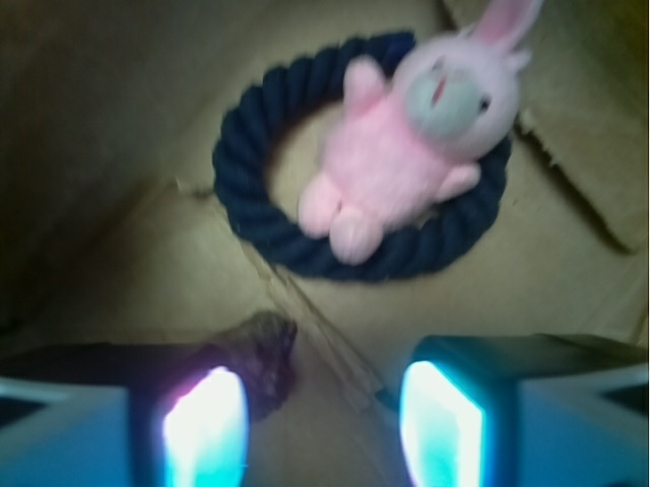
The Euclidean distance from the pink plush bunny at (396, 163) to the surface at (211, 241) measures 7.2 centimetres.
A string stretched from the surface at (405, 254) to the surface at (190, 118) would measure 9.5 centimetres.
The pink plush bunny at (396, 163) has a depth from the camera of 9.6 centimetres.
The depth of the surface at (229, 122) is 11.0 centimetres.
Seen from the camera, the surface at (17, 191) lies at a depth of 10.2 centimetres.
Seen from the camera, the surface at (405, 254) lies at a depth of 10.9 centimetres.
In camera coordinates, the surface at (211, 241) has a depth of 12.6 centimetres.
